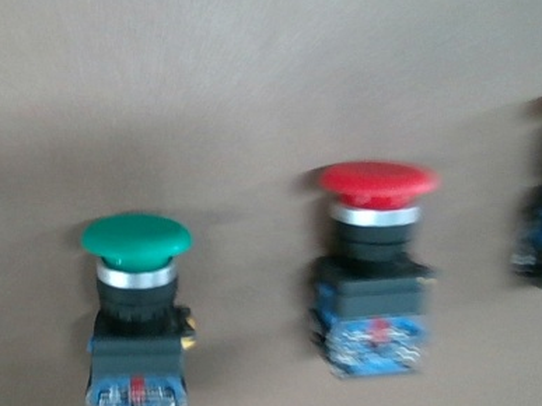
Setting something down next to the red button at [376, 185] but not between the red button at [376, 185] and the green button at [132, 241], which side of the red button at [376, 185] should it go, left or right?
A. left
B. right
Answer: B
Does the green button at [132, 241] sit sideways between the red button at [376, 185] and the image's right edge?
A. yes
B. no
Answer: B
